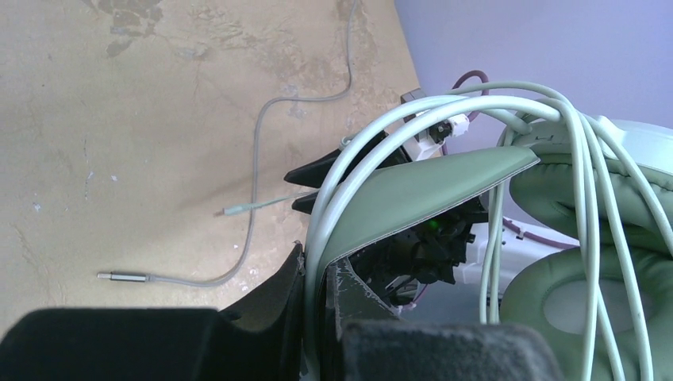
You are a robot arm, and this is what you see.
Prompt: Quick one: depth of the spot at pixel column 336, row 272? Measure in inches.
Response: roughly 4.4 in

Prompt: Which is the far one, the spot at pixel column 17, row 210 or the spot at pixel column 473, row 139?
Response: the spot at pixel column 473, row 139

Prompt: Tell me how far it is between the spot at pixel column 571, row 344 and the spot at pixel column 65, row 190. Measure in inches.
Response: roughly 17.6 in

